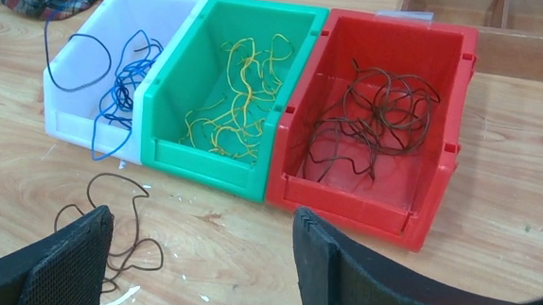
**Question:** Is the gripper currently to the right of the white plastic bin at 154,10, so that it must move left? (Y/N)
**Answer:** Y.

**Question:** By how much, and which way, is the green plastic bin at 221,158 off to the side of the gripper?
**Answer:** Right 0.007 m.

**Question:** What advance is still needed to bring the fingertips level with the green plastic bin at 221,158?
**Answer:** 0.143 m.

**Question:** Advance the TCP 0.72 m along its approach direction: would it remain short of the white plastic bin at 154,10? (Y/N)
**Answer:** N.

